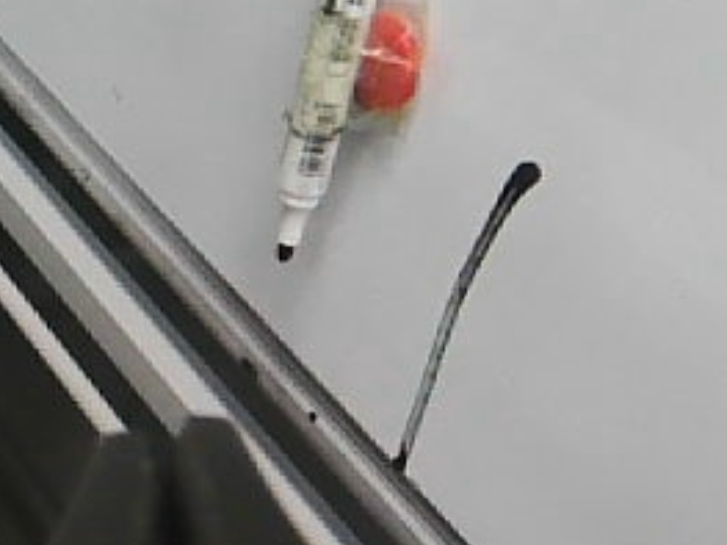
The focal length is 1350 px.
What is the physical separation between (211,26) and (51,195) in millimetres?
144

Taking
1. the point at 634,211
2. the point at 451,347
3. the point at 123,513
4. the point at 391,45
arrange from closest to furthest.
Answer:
the point at 123,513 < the point at 634,211 < the point at 391,45 < the point at 451,347

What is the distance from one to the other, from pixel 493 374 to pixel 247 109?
11.6 centimetres

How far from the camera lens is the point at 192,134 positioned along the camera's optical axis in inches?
17.69

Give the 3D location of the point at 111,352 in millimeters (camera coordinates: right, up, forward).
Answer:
(-95, -31, 510)

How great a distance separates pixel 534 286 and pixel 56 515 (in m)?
0.33

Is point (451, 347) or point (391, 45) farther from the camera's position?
point (451, 347)

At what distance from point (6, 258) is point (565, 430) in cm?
30.5

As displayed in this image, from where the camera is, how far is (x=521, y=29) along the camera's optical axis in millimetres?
340

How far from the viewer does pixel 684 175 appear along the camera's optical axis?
0.32 metres

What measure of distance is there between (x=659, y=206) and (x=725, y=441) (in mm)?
55

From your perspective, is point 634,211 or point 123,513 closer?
point 123,513

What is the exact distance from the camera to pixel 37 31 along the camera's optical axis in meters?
0.51

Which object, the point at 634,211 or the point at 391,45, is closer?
the point at 634,211

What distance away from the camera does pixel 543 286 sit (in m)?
0.36

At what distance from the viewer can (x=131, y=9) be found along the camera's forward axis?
0.46 m

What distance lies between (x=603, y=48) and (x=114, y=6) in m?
0.20

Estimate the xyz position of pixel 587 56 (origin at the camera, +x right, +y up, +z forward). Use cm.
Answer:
(5.2, 5.1, 32.8)

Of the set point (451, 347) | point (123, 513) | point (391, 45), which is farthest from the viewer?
point (451, 347)

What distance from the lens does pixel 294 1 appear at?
15.66 inches

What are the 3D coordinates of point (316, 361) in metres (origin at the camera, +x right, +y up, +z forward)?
(-0.015, -0.028, 0.432)

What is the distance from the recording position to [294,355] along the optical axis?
44.2 centimetres

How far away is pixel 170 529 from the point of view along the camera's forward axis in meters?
0.09
